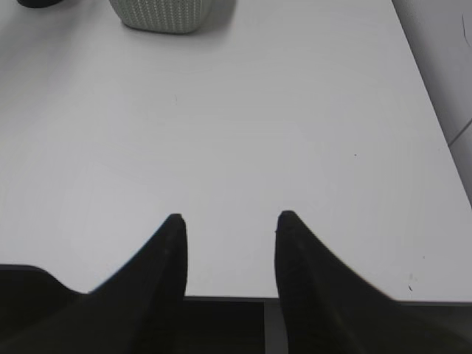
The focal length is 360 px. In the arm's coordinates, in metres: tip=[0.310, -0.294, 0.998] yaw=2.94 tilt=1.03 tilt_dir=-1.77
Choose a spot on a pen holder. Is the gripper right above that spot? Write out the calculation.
Pen holder: pixel (167, 16)
Going straight down, the gripper lands at: (229, 342)
Gap right in the image ≈ -0.079 m
Gap up in the image ≈ 0.388 m
Image right, in the arm's axes = (cos(yaw), sin(yaw)) = (cos(2.94), sin(2.94)) = (-0.980, 0.200)
Image up, in the arm's axes = (-sin(yaw), cos(yaw)) = (-0.200, -0.980)
Move = gap right · image right + gap up · image up = -0.079 · (-0.980, 0.200) + 0.388 · (-0.200, -0.980) = (0.000, -0.396) m
Target = tip + move = (0.310, -0.294) + (0.000, -0.396) = (0.310, -0.690) m
Length of the move = √(0.000² + (-0.396)²) = 0.396 m
Lined up (within 0.02 m)? 0.396 ≥ 0.02, so no
